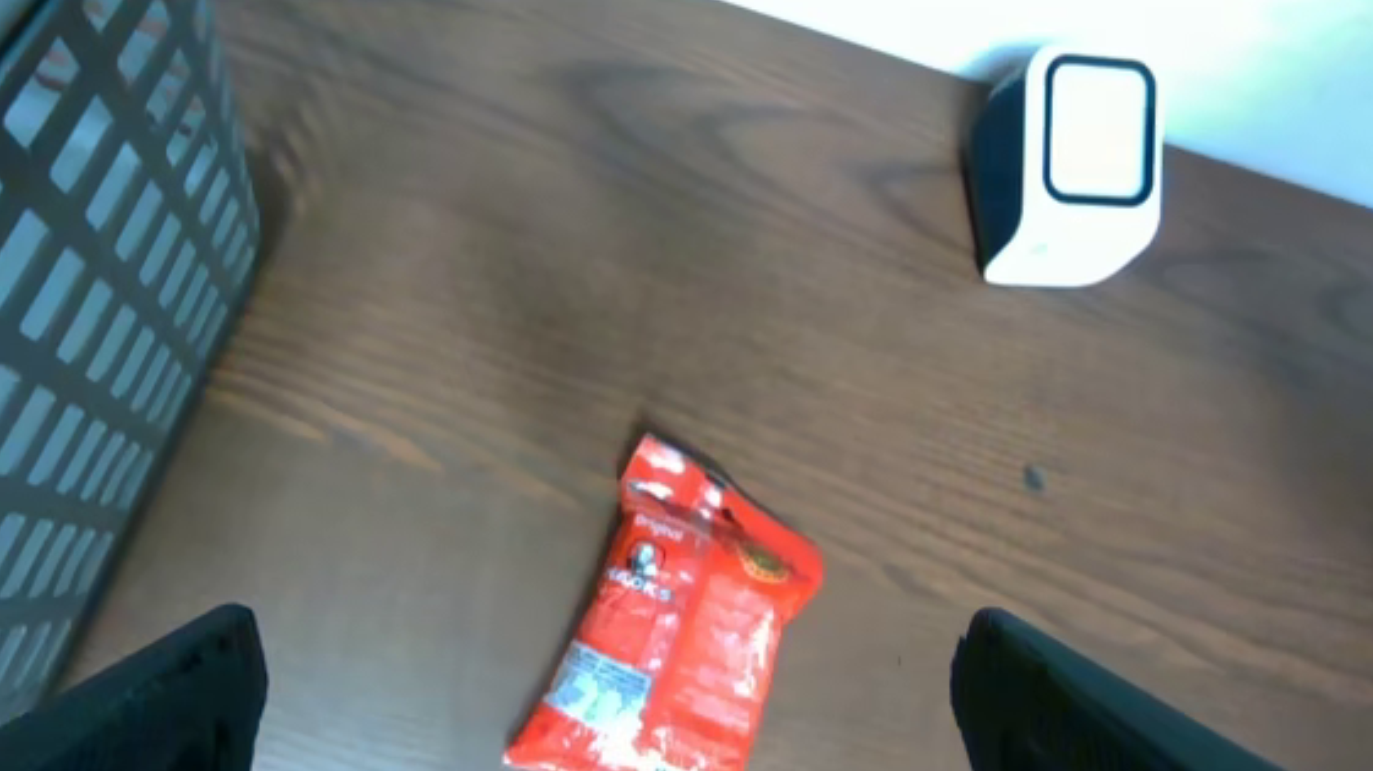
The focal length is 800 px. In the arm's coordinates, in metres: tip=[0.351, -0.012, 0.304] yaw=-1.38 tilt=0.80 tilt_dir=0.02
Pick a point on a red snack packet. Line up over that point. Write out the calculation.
Red snack packet: at (637, 733)
Going straight down, the gripper lands at: (483, 644)
Error right in the image ≈ 0.070 m
Error up in the image ≈ -0.038 m
Image right, in the arm's axes = (cos(yaw), sin(yaw)) = (cos(-1.38), sin(-1.38)) = (0.190, -0.982)
Image up, in the arm's axes = (-sin(yaw), cos(yaw)) = (0.982, 0.190)
Move = error right × image right + error up × image up = 0.070 × (0.190, -0.982) + (-0.038) × (0.982, 0.190) = (-0.024, -0.076) m
Goal = tip + move = (0.351, -0.012) + (-0.024, -0.076) = (0.327, -0.088) m
Distance to move = √((-0.024)² + (-0.076)²) = 0.080 m
Lined up already (within 0.02 m)? 0.080 ≥ 0.02, so no
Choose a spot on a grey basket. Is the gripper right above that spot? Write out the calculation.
Grey basket: at (40, 221)
Going straight down, the gripper lands at: (483, 644)
Error right in the image ≈ -0.127 m
Error up in the image ≈ 0.100 m
Image right, in the arm's axes = (cos(yaw), sin(yaw)) = (cos(-1.38), sin(-1.38)) = (0.190, -0.982)
Image up, in the arm's axes = (-sin(yaw), cos(yaw)) = (0.982, 0.190)
Move = error right × image right + error up × image up = -0.127 × (0.190, -0.982) + 0.100 × (0.982, 0.190) = (0.074, 0.144) m
Goal = tip + move = (0.351, -0.012) + (0.074, 0.144) = (0.425, 0.132) m
Distance to move = √(0.074² + 0.144²) = 0.162 m
Lined up (within 0.02 m)? 0.162 ≥ 0.02, so no
